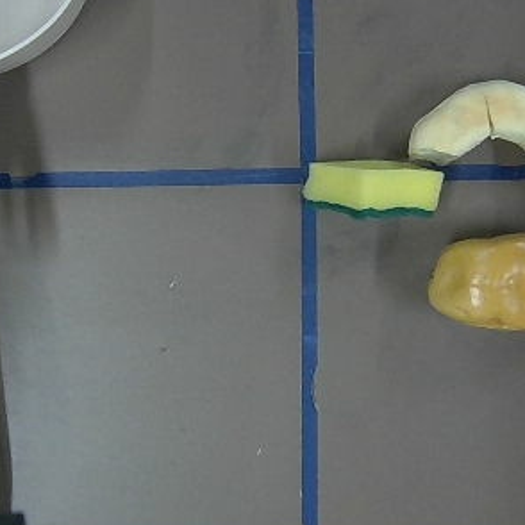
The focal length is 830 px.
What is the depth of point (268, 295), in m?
0.528
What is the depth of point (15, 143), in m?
0.531
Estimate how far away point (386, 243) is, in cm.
52.6
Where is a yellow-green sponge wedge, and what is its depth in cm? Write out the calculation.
Location: (361, 188)
Edge pixels: (304, 189), (440, 189)
Apparent size = 440 - 304 = 136 px
Real size ≈ 8.0 cm
Distance = focal length × real size / apparent size = 830 × 8.0 / 136 = 48.8 cm
